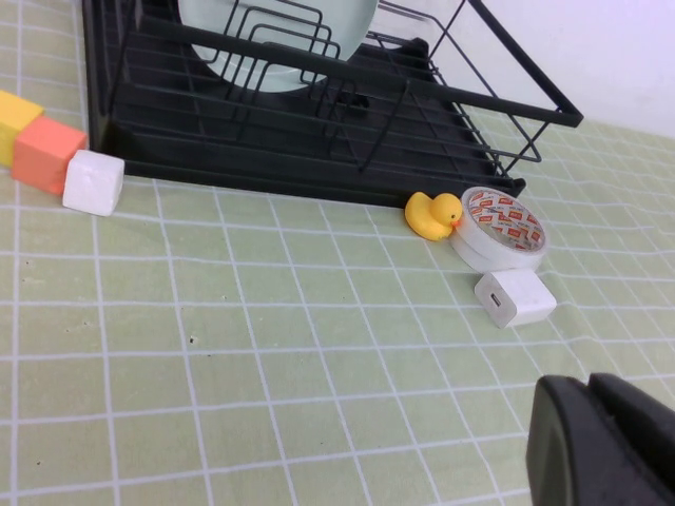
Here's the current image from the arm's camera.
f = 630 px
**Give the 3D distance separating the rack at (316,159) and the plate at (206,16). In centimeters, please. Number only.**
17.3

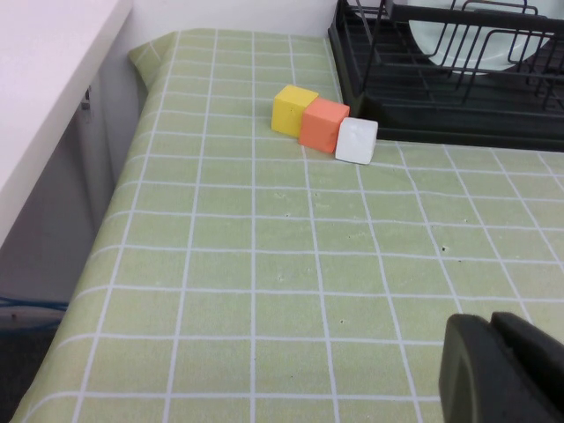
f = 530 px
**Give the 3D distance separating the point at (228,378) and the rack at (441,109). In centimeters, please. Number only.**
36.2

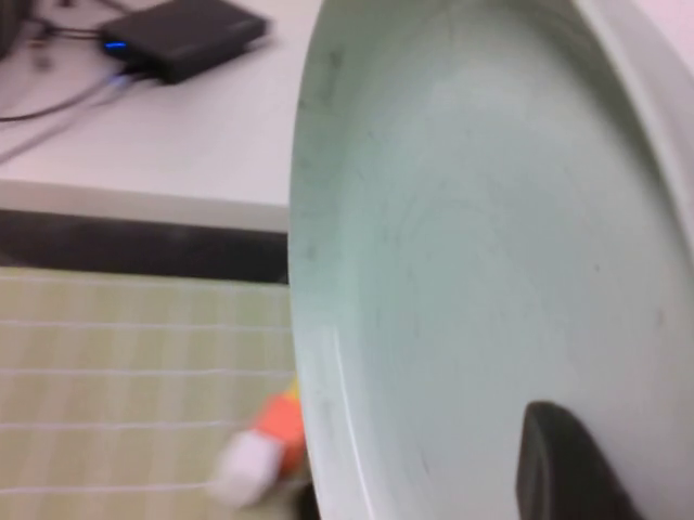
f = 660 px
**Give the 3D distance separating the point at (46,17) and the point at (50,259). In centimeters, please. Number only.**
42.6

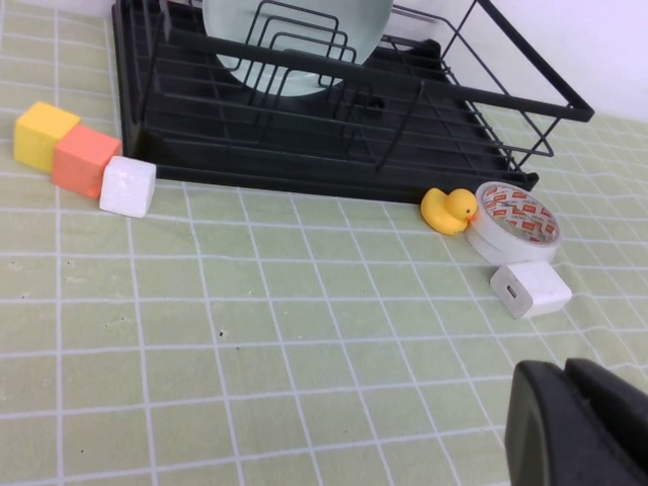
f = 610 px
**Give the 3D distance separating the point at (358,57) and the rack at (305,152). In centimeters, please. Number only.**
16.3

